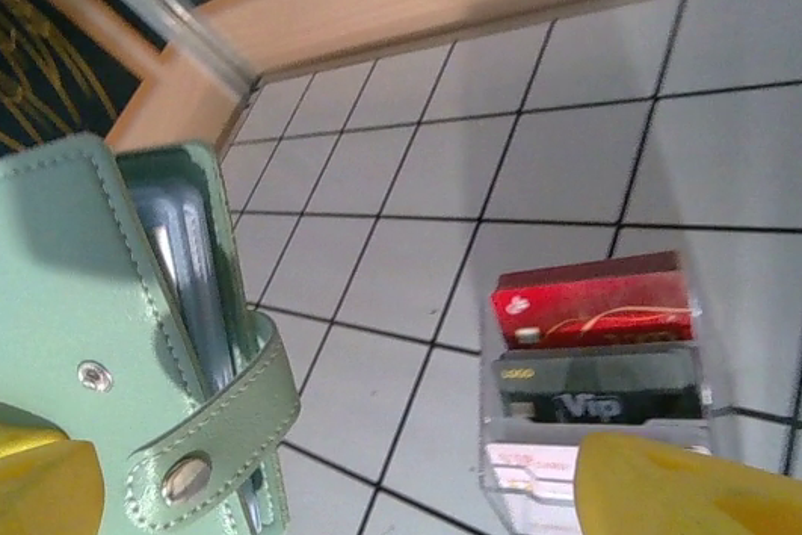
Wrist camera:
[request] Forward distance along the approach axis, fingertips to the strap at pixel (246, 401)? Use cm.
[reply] 3.3 cm along the approach axis.
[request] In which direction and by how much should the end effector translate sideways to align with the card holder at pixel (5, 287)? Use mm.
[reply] Maybe 71 mm to the left.
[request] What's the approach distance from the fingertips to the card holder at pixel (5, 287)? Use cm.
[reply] It's 4.4 cm.
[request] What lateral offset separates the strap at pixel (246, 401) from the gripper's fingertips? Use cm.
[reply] Around 1.8 cm to the left.
